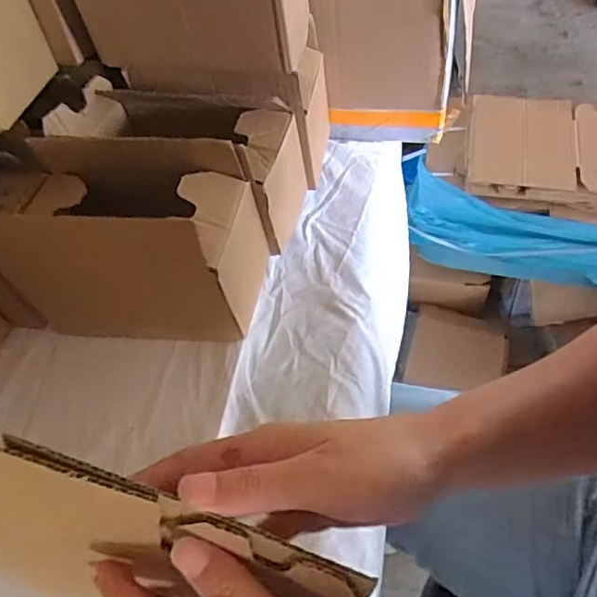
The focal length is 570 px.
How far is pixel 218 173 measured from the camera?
465mm

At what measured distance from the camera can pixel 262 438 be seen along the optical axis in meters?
0.281

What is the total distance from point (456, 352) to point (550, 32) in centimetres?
145.1

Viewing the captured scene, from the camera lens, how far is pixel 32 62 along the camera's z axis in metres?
0.474

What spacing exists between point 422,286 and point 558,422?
84.8cm

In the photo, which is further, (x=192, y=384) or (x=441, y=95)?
(x=441, y=95)

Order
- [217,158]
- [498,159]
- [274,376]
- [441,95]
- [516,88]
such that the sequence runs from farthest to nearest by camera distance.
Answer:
1. [516,88]
2. [498,159]
3. [441,95]
4. [274,376]
5. [217,158]

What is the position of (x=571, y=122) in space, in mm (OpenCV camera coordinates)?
(476, -308, 925)

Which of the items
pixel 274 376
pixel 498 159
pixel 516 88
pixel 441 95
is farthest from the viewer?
pixel 516 88

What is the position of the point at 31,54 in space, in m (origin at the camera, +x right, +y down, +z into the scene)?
(-0.224, -0.208, 0.471)

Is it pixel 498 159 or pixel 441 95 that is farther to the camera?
pixel 498 159

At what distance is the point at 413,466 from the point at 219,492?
0.083 m

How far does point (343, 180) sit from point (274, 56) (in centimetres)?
19.1

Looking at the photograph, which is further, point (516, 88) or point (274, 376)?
point (516, 88)

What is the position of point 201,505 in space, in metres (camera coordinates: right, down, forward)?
(-0.038, 0.081, 0.254)

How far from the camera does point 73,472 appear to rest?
0.854 ft

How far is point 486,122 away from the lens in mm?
932

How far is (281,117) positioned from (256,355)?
0.710ft

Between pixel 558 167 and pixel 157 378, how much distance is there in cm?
71.3

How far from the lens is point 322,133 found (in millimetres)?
646

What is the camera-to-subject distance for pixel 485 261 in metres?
0.977

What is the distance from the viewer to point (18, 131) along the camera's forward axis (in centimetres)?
48.1

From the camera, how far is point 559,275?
3.205 ft
